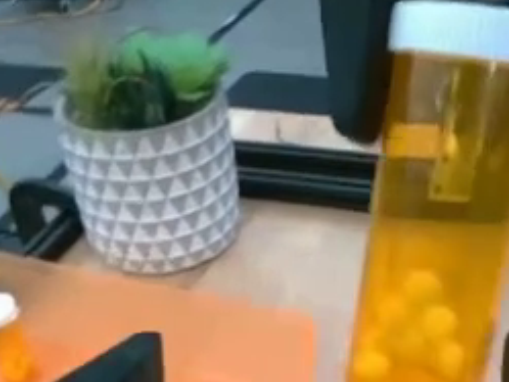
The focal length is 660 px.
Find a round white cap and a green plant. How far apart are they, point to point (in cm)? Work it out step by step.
Round white cap: pixel (442, 27), depth ≈ 8.8 cm
Green plant: pixel (142, 80), depth ≈ 45.2 cm
Gap in the image plane ≈ 14.3 cm
Depth gap = 45.2 - 8.8 = 36.4 cm
Straight-line distance = sqrt(gap in the image plane^2 + depth gap^2) = sqrt(14.3^2 + 36.4^2) = 39.1 cm
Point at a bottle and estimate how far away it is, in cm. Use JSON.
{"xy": [473, 52], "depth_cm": 8.7}
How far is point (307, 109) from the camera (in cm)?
272.6
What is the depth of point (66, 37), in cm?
364.5
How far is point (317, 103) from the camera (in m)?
2.78
